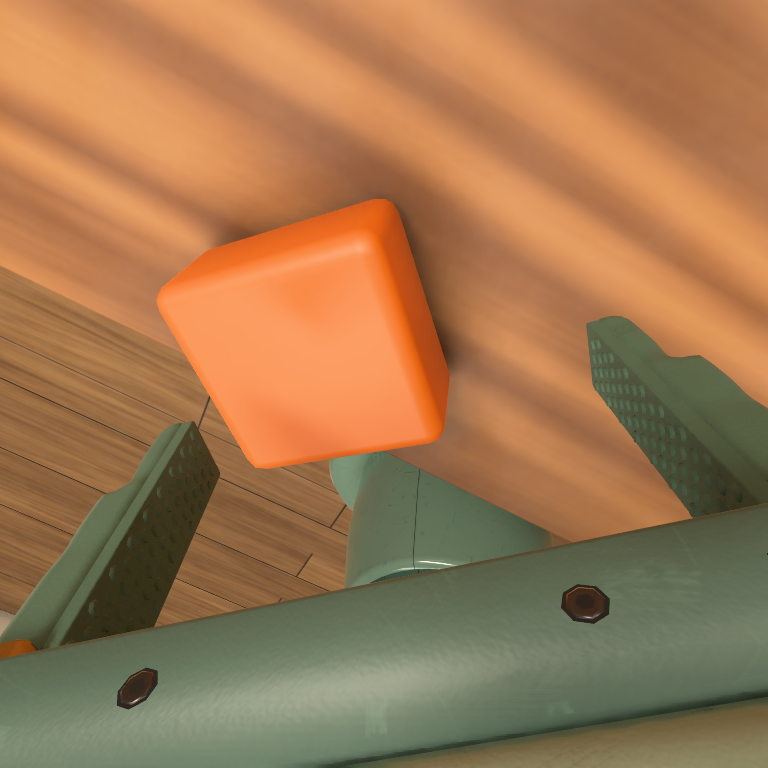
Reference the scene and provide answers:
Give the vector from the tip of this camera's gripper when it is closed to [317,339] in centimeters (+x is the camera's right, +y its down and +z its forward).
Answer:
(-2.5, -2.1, 3.9)

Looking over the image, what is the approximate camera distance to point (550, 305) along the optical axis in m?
0.224

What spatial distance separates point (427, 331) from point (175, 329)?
0.313ft

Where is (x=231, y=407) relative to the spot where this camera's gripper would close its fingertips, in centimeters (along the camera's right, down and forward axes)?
(-6.3, 0.4, 6.3)

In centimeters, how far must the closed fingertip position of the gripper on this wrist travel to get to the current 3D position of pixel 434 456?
13.3

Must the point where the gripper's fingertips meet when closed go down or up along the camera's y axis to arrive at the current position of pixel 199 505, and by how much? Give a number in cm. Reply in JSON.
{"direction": "down", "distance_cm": 2.7}

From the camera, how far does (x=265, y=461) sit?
22.9cm

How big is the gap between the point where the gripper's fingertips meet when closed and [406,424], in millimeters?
55

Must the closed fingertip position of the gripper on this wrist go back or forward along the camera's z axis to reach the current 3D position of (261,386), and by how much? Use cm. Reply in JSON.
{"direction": "forward", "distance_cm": 5.4}

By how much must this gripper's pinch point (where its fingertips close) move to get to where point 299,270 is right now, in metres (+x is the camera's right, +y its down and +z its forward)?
(-0.030, -0.043, 0.025)

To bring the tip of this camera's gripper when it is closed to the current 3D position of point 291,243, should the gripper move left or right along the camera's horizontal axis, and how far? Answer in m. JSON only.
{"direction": "left", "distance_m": 0.034}

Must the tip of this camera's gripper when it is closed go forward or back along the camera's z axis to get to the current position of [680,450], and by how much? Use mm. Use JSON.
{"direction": "back", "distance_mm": 54}

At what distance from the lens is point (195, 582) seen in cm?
181.0

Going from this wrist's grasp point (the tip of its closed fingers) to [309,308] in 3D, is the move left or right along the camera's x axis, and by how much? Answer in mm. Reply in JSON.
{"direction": "left", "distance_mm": 27}

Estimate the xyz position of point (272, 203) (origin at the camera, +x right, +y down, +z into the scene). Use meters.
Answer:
(-0.045, -0.073, 0.218)

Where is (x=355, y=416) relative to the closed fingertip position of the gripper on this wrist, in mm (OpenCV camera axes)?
(-13, 7, 56)

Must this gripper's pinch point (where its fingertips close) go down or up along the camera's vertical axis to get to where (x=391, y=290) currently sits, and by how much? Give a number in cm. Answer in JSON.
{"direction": "up", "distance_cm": 3.7}

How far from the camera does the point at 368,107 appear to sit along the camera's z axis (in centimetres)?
19.3

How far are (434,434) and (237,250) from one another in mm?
103

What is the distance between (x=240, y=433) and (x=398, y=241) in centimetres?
10.1
